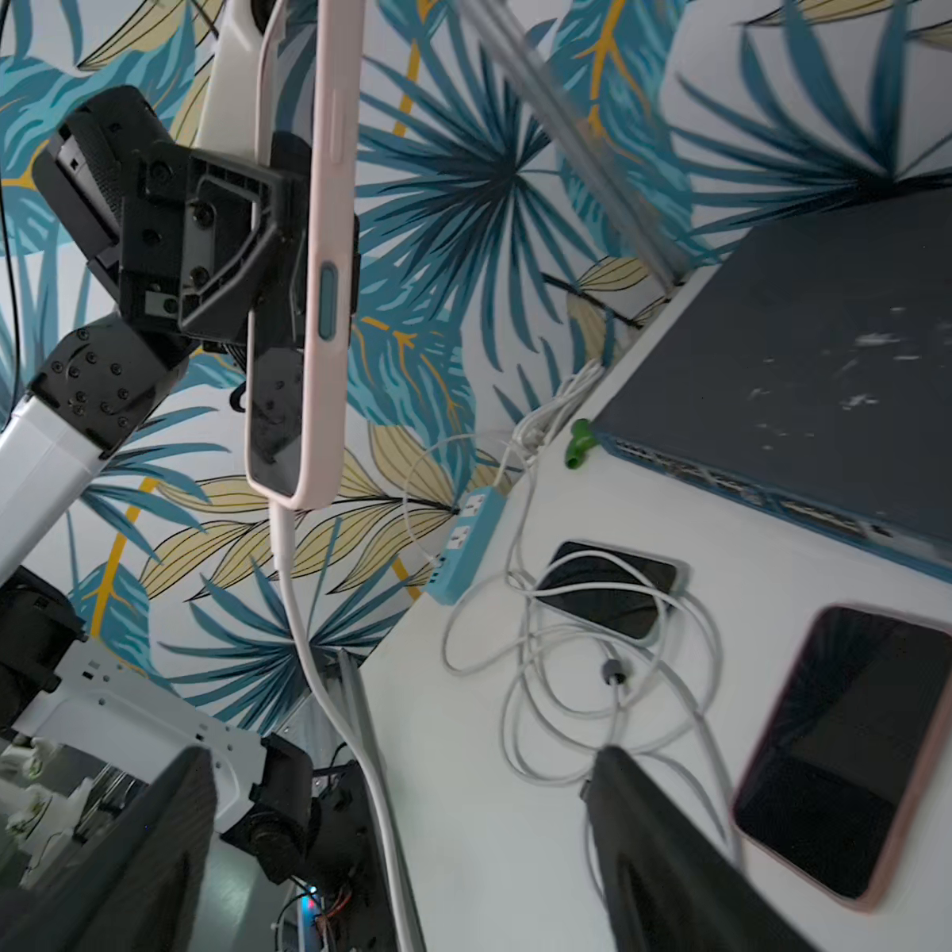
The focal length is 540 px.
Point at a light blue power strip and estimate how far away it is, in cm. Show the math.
Position in the image: (477, 520)
Endpoints: (440, 602), (492, 487)
Apparent span = √((492 - 440)² + (602 - 487)²) = 126 px
Actual span ≈ 16.2 cm
Depth = focal length × actual span / apparent span = 540 × 16.2 / 126 = 69.4 cm
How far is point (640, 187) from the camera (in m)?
0.725
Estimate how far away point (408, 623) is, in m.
0.739
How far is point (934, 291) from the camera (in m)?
0.390
